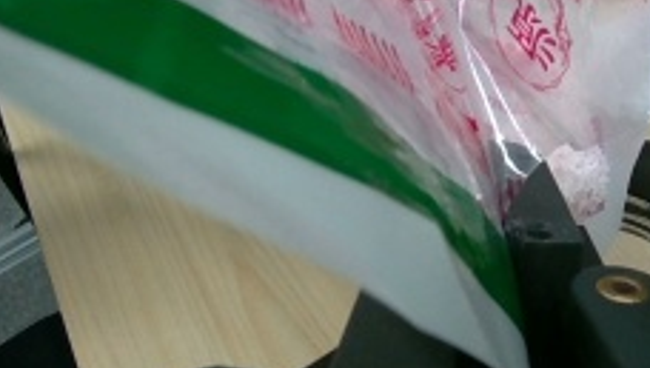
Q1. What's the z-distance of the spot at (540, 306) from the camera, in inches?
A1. ~3.0 in.

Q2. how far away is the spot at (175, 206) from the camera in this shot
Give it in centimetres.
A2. ~30.1 cm.

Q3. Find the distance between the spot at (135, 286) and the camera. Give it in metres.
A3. ~0.273 m.

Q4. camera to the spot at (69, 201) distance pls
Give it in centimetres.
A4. ~33.0 cm.

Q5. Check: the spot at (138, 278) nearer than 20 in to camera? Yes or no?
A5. Yes.

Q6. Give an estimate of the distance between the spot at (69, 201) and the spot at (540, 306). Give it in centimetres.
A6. ~29.5 cm.

